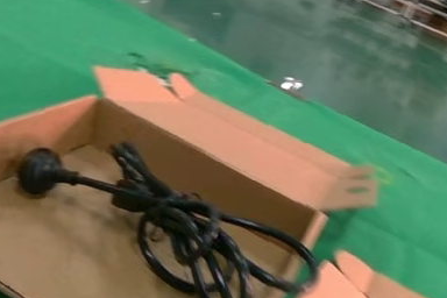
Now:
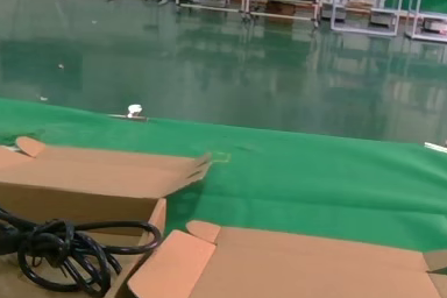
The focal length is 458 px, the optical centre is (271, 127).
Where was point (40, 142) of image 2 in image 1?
[191, 85]
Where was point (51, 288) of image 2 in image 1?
[163, 277]
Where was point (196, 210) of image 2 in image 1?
[345, 234]
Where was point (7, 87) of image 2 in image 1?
[164, 19]
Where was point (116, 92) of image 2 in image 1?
[254, 55]
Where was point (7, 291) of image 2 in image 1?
[114, 258]
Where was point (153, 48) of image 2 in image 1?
[303, 25]
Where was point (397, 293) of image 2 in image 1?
out of view
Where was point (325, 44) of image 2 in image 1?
out of view
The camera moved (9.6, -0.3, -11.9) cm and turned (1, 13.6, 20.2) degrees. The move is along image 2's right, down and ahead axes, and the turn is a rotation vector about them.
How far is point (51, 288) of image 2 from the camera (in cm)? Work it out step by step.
In image 1: (163, 277)
Lens distortion: small
Without the rotation = (163, 277) rotated by (-1, -13.6, -20.2) degrees = (108, 348)
Disparity in y = 348 - 288 = 60 px
Pixels from centre = 348 - 127 = 221 px
Depth = (focal length × move down - pixels from centre × move ahead) / disparity = (458 × (-0.3) - 221 × (-11.9)) / 60 = (-137.4 - (-2629.9)) / 60 = 2492.5 / 60 = 41.5 cm
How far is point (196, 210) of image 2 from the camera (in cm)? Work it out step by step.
In image 1: (345, 234)
Lens distortion: small
Without the rotation = (345, 234) rotated by (-1, -13.6, -20.2) degrees = (271, 227)
Disparity in x = 271 - 196 = 75 px
Pixels from centre = 271 - 271 = 0 px
Depth = (focal length × move right - pixels from centre × move ahead) / disparity = (458 × 9.6 - 0 × (-11.9)) / 75 = (4396.8 - 0) / 75 = 4396.8 / 75 = 58.6 cm
